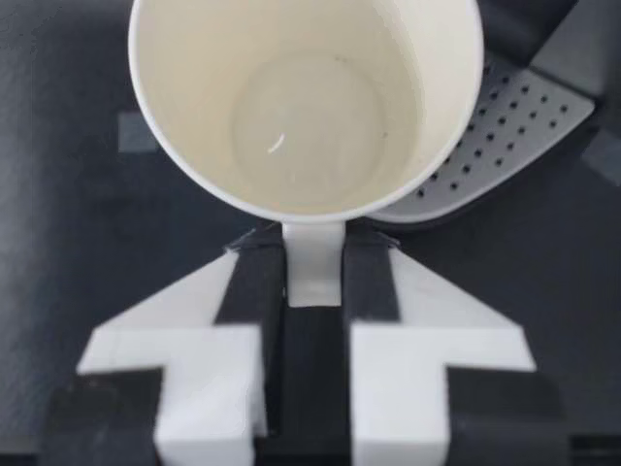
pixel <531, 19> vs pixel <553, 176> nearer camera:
Pixel <531, 19>.
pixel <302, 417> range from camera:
0.282 meters.
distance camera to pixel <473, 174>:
0.263 meters.
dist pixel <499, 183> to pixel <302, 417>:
0.136 meters.
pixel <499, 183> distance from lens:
0.262 meters.
